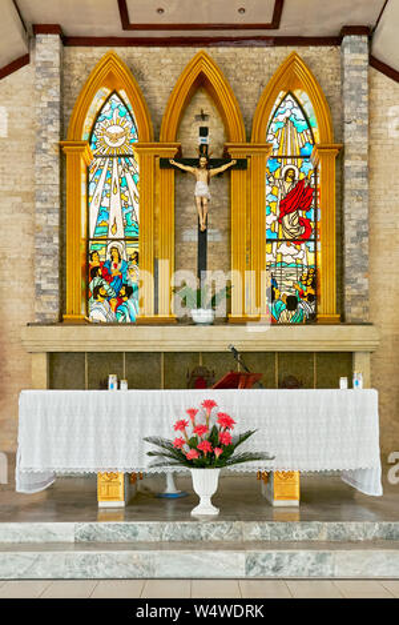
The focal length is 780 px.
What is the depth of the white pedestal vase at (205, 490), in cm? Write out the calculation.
Opposite edges: (205, 468), (205, 517)
True size ~ 40.5 cm
Apparent size = 517 - 468 = 49 px
Depth = focal length * true size / apparent size = 780 * 40.5 / 49 = 644.7 cm
